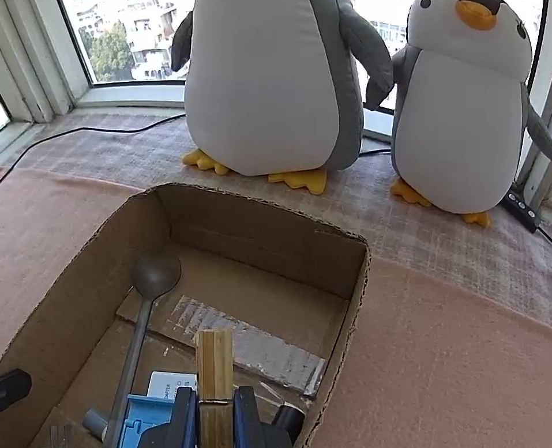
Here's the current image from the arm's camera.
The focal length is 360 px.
Who's closer to the camera, the spot at [241, 114] or the spot at [461, 76]? Answer: The spot at [461, 76], by the look of it.
As seen in the photo, which lies farther from the camera: the spot at [450, 435] or the spot at [400, 279]? Answer: The spot at [400, 279] is more distant.
what depth is the spot at [470, 189] at
A rough figure will do. Answer: The depth is 29 cm.
camera to the spot at [373, 260] distance pls
A rough figure will do. Answer: It's 27 cm away.
Give the depth of the spot at [112, 64] relative to the camera. A rough figure will do. Answer: Roughly 50 cm.
